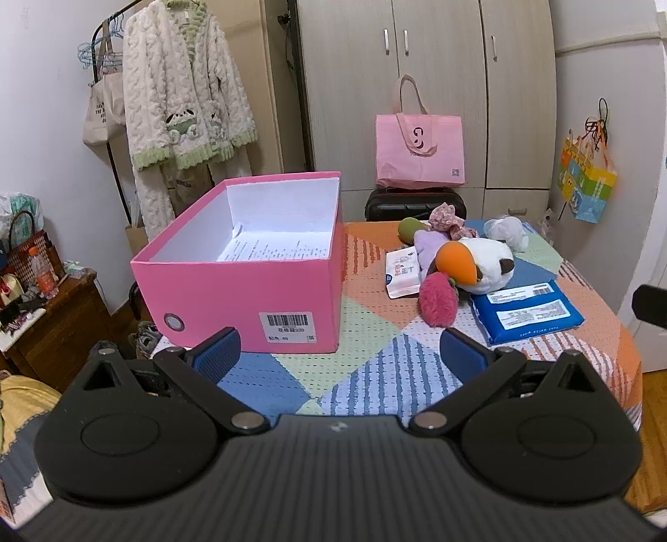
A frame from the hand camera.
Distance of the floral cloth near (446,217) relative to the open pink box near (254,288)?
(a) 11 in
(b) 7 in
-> (a) 11 in
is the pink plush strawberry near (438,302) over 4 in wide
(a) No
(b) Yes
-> (a) No
